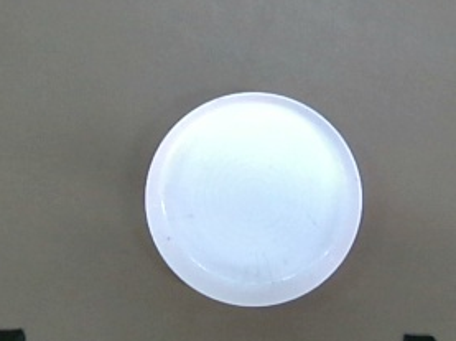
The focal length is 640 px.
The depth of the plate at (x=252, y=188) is 55.8cm.
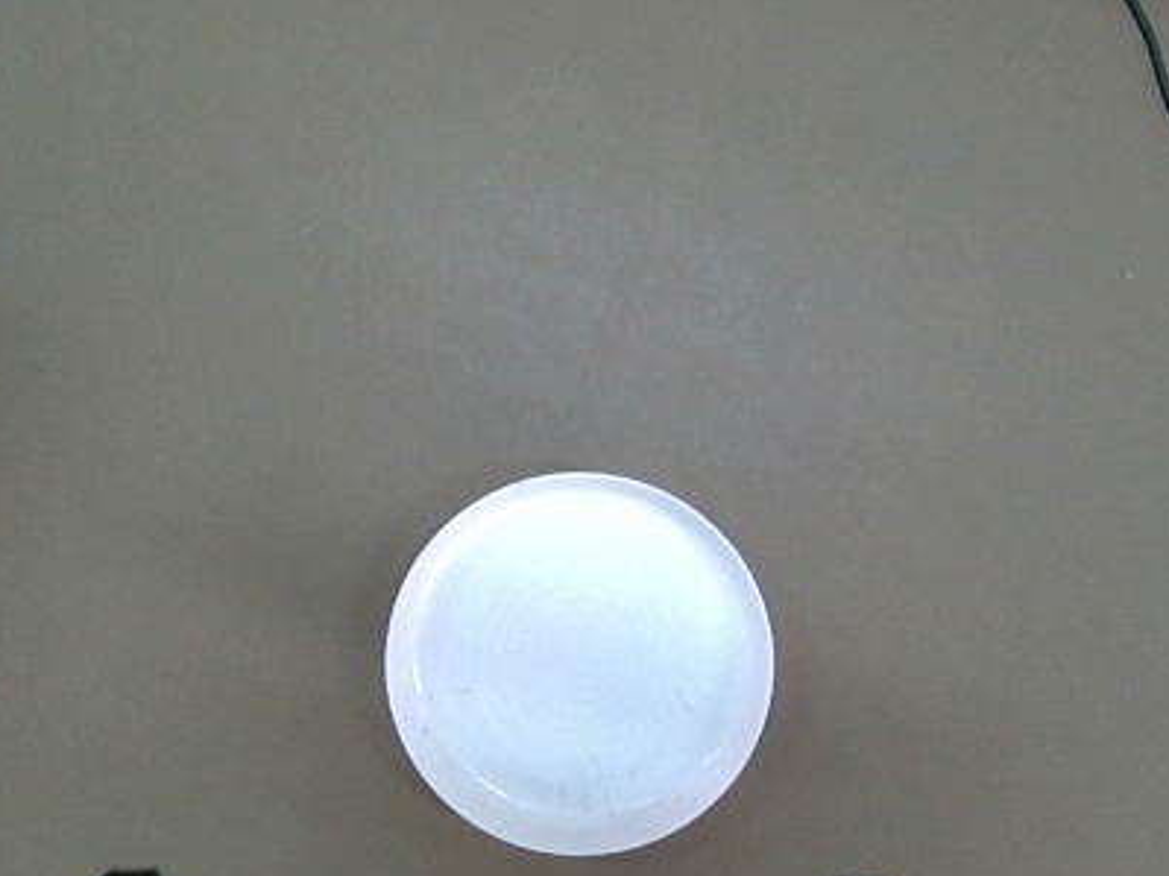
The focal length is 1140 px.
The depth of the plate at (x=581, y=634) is 55.4cm.
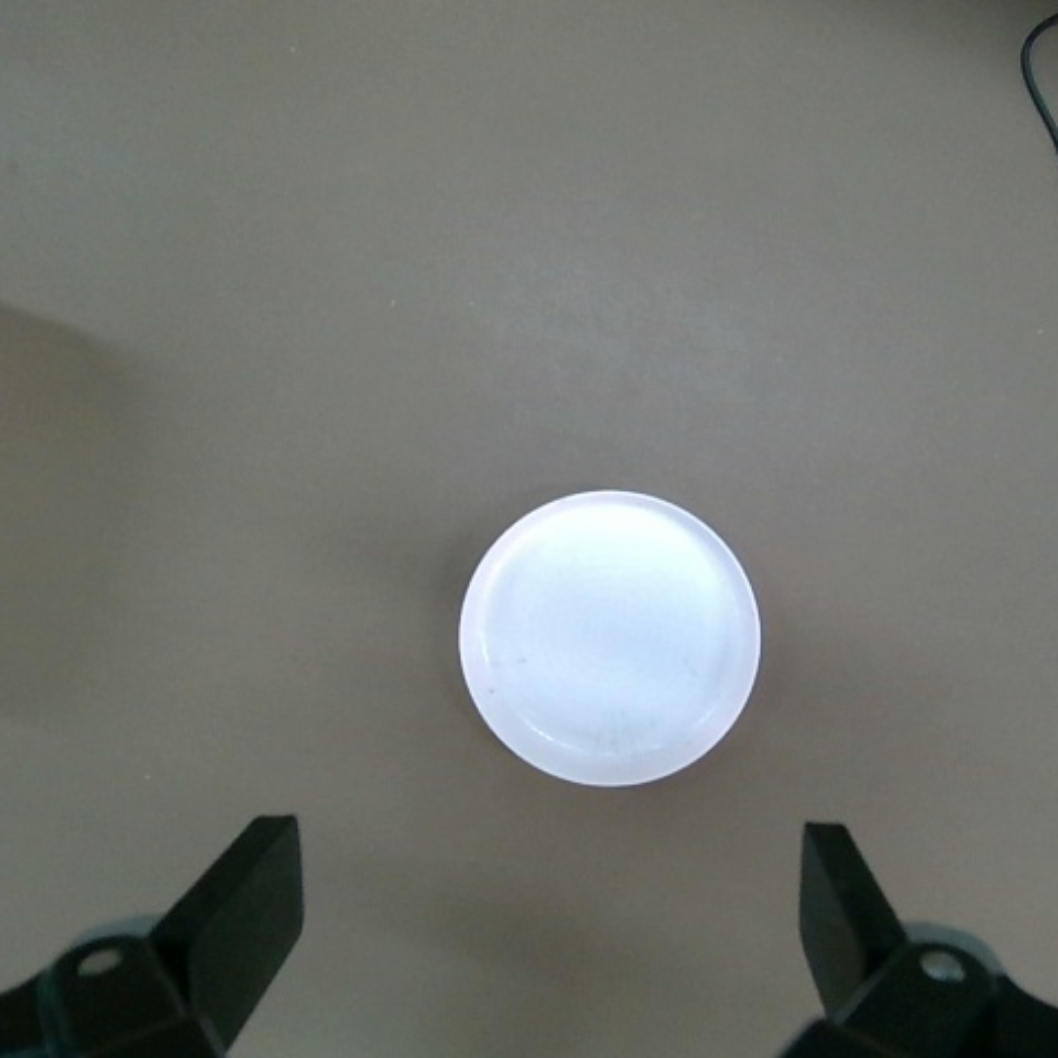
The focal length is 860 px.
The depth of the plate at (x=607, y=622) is 53.9cm.
